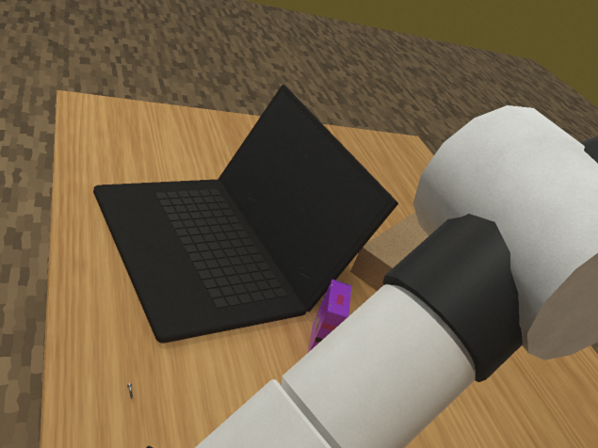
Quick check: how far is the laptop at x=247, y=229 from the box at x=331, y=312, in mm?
270

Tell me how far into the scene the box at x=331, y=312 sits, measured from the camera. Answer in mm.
734

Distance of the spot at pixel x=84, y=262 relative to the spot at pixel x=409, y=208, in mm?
640

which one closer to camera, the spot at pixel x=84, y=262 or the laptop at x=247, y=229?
spot at pixel x=84, y=262

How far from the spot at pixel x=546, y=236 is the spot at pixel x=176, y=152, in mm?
937

